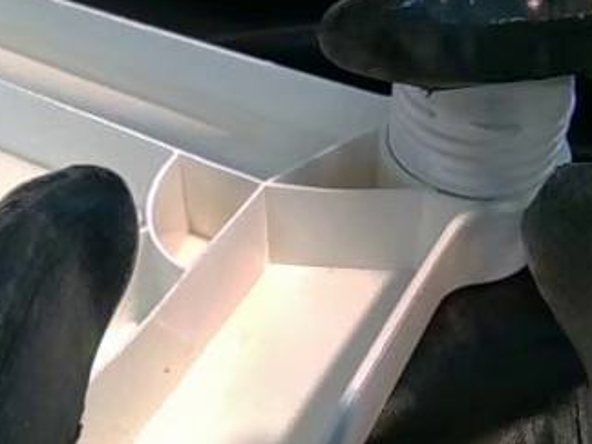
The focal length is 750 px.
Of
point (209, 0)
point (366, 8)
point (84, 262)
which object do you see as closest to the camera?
point (84, 262)

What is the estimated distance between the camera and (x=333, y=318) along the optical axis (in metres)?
0.21

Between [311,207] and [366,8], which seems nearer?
[366,8]

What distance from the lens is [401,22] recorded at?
151 millimetres

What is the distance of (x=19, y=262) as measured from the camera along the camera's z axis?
0.231 feet

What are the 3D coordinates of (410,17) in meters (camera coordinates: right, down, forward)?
(0.023, -0.042, 0.150)

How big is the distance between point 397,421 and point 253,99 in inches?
4.35

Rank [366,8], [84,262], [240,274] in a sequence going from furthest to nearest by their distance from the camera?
[240,274] > [366,8] > [84,262]

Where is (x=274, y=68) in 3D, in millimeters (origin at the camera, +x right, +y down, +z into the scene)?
(-7, -48, 232)

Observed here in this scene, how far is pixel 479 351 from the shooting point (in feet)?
0.68

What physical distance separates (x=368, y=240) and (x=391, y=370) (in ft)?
0.13

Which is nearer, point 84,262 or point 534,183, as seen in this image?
point 84,262

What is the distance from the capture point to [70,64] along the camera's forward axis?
0.916ft

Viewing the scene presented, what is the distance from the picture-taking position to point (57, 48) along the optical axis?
0.911ft

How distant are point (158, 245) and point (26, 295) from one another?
0.450ft

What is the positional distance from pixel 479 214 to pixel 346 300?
4.4 cm

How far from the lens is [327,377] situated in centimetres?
19.5

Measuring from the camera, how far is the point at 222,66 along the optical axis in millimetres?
242

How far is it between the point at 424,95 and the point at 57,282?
0.438ft

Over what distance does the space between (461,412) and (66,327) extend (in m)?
0.14

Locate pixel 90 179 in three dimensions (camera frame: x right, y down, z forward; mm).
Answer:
(-26, -5, 93)

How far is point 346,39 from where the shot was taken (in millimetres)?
160

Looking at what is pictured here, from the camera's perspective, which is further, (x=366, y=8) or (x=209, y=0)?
(x=209, y=0)
